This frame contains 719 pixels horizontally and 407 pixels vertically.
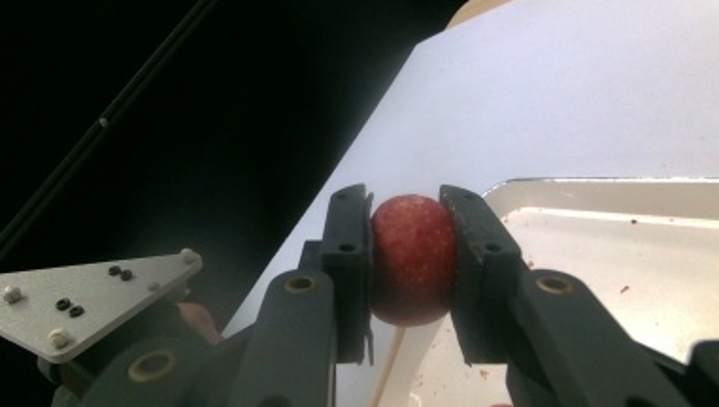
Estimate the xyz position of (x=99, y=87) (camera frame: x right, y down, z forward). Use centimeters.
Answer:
(-61.9, -27.6, 97.2)

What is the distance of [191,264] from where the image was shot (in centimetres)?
17.3

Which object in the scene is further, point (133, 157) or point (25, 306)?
point (133, 157)

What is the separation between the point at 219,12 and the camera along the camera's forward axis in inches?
41.56

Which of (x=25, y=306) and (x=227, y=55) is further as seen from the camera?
(x=227, y=55)

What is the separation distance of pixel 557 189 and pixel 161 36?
3.551ft

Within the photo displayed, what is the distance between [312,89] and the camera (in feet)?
3.74

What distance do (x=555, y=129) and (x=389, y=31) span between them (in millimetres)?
1054

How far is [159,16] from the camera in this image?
101.2 centimetres

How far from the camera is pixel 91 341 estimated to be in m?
0.14

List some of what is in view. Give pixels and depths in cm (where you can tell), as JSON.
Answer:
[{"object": "skewer", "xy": [387, 358]}, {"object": "whole red fruit", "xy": [414, 257], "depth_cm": 8.7}]

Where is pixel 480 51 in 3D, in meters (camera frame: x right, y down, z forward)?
(0.122, -0.154, 0.409)

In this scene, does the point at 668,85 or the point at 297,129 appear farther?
the point at 297,129

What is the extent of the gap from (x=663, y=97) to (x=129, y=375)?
0.25m

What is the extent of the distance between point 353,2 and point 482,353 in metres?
1.24

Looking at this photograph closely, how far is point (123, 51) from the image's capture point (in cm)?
98.7

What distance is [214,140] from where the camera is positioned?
3.486 ft

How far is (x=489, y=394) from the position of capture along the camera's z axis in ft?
0.61
